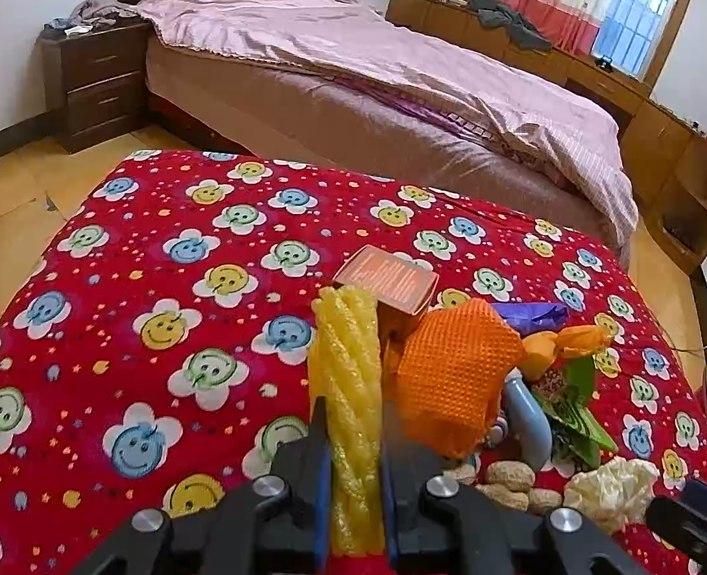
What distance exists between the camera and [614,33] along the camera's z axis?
235.9 centimetres

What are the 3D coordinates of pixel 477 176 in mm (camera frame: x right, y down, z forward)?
(291, -266, 889)

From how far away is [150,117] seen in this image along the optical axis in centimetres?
153.8

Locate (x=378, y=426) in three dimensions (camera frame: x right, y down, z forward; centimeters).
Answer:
(0.6, 3.6, 10.0)

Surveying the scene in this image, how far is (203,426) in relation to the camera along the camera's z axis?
0.177 m

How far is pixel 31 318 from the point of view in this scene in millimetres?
189

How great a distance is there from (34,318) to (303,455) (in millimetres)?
216

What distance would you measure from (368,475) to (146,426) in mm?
132

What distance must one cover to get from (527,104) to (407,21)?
2.479 m

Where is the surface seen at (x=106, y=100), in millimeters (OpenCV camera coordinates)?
(-1045, -801, 1315)

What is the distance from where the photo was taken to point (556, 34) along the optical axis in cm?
250.3

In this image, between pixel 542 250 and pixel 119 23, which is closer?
pixel 542 250

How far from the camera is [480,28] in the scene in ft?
8.691

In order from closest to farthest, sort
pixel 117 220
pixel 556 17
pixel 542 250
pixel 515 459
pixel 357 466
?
pixel 357 466 → pixel 515 459 → pixel 117 220 → pixel 542 250 → pixel 556 17

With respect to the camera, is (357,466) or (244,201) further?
(244,201)

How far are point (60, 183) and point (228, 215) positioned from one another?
1.381m

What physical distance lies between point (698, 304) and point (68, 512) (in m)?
2.556

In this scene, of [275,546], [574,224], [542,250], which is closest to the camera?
[275,546]

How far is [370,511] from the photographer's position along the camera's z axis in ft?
0.286

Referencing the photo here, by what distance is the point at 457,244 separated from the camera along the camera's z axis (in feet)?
1.117

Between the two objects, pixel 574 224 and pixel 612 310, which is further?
pixel 574 224

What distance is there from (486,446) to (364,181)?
271mm

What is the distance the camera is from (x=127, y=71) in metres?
1.309
